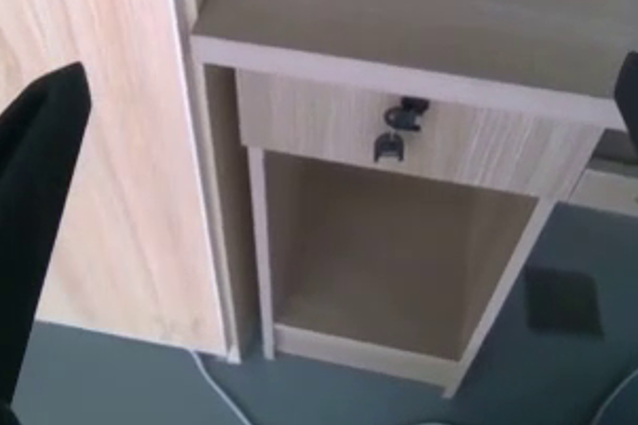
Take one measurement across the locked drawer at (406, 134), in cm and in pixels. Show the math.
Real size ~ 28.7 cm
Endpoints: (238, 106), (584, 164)
Apparent size = sqrt((584 - 238)**2 + (164 - 106)**2) = 351 px
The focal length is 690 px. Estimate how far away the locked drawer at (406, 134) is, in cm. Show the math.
Distance from the camera = focal length * real size / apparent size = 690 * 28.7 / 351 = 56.4 cm
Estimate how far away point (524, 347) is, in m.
1.064
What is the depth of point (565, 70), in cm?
49.9
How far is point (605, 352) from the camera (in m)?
1.057
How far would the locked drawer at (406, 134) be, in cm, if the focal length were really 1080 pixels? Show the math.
Distance from the camera = focal length * real size / apparent size = 1080 * 28.7 / 351 = 88.3 cm
